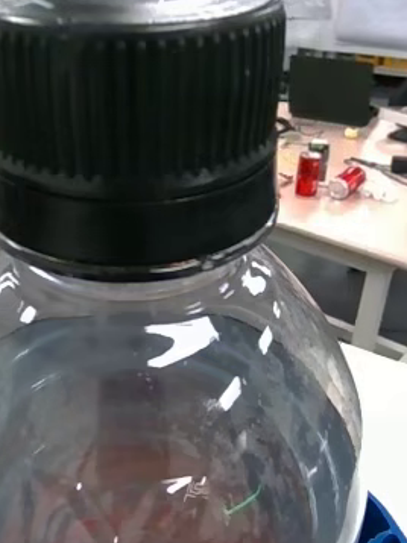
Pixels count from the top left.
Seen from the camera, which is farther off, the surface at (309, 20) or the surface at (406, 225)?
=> The surface at (309, 20)
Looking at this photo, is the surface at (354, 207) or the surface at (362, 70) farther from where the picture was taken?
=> The surface at (362, 70)
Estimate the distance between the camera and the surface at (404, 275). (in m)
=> Roughly 2.71 m
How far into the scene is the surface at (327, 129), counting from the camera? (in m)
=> Roughly 2.02 m
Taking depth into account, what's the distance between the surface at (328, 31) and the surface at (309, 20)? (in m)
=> Roughly 0.20 m
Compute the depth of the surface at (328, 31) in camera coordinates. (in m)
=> Roughly 5.56 m
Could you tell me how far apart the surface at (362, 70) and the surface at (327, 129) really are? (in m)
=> Roughly 0.21 m
